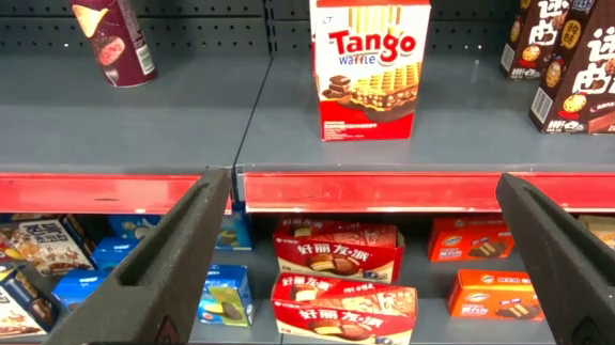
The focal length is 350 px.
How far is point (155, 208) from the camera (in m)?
0.355
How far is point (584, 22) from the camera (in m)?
0.307
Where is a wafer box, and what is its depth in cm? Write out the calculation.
Location: (367, 31)
Endpoints: (314, 70), (420, 70)
Size in the image = 420 - 314 = 106 px
True size: about 9.7 cm
Distance = focal length * true size / size in the image = 350 * 9.7 / 106 = 32.0 cm
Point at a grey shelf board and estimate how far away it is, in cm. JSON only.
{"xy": [476, 135], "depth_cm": 37.1}
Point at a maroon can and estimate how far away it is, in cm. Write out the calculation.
Location: (105, 16)
Endpoints: (93, 49), (139, 26)
Size in the image = sqrt((139 - 93)^2 + (49 - 26)^2) = 51 px
True size: about 6.5 cm
Distance = focal length * true size / size in the image = 350 * 6.5 / 51 = 44.6 cm
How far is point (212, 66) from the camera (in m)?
0.516
